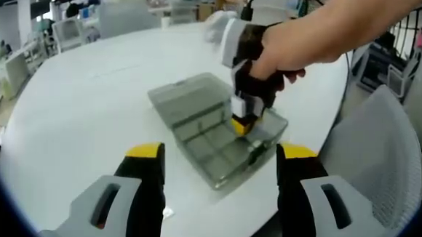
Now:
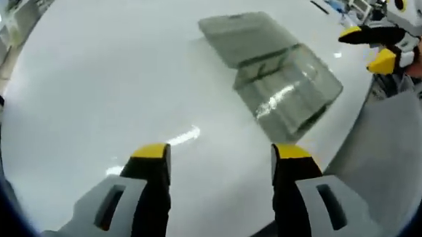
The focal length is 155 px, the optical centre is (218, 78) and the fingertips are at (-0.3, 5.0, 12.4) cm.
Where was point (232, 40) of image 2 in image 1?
[177, 104]
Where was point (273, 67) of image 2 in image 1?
[216, 120]
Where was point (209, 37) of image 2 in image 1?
[157, 105]
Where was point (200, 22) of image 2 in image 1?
[149, 92]
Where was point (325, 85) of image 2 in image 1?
[269, 124]
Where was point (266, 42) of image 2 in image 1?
[210, 100]
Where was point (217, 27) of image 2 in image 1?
[164, 96]
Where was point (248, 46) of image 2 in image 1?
[190, 107]
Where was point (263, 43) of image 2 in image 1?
[205, 101]
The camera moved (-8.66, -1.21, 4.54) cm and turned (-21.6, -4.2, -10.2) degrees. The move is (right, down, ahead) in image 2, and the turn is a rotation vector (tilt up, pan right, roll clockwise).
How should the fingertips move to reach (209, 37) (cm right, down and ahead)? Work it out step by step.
Match in image 1: (157, 105)
Lens distortion: too large to triangulate
Depth: about 23.7 cm
Right of the camera = (x - centre x) * depth / focal length = (209 - 218) * 23.7 / 155 = -1.4 cm
Down from the camera = (y - centre y) * depth / focal length = (37 - 78) * 23.7 / 155 = -6.3 cm
From the fingertips = (right, down, depth) - fingertips = (-1.4, -6.3, 23.7) - (-0.3, 5.0, 12.4) = (-1.1, -11.3, 11.3) cm
Would closing now pinch that exact spot? no
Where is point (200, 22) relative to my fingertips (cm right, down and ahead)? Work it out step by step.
Match in image 1: (149, 92)
Lens distortion: too large to triangulate
Depth: about 25.7 cm
Right of the camera: about -3.2 cm
Down from the camera: about -9.8 cm
From the fingertips = (right, down, depth) - fingertips = (-3.2, -9.8, 25.7) - (-0.3, 5.0, 12.4) = (-2.9, -14.8, 13.3) cm
Would closing now pinch that exact spot? no
